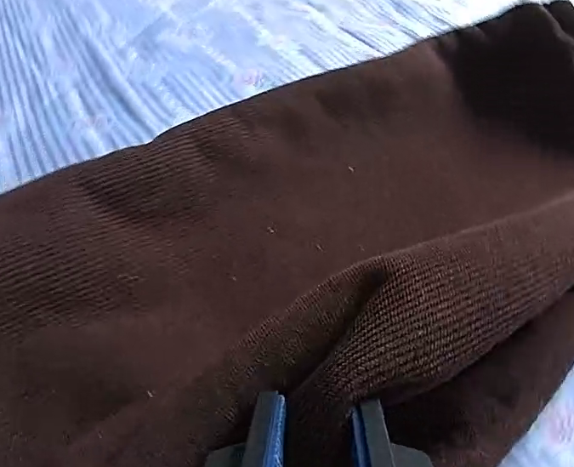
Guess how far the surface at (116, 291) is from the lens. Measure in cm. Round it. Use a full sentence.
The range from the camera to the surface at (116, 291) is 16 cm.
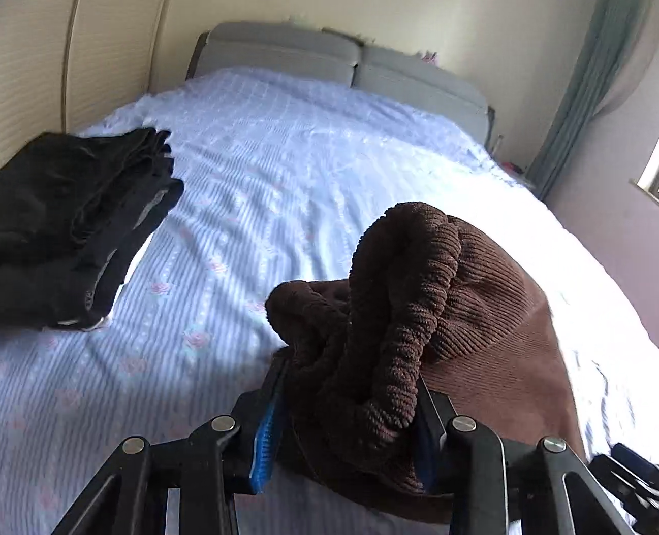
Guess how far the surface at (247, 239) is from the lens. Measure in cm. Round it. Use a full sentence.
The range from the camera to the surface at (247, 239) is 37 cm.
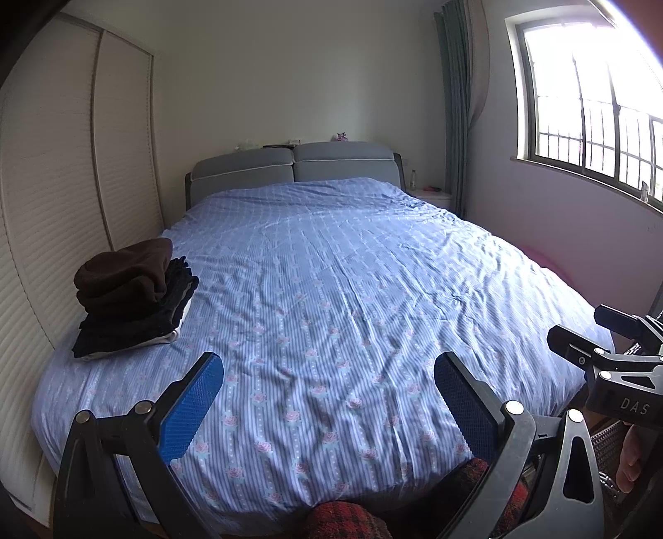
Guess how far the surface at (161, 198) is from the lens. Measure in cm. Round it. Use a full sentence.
The range from the camera to the surface at (161, 198) is 206 cm.
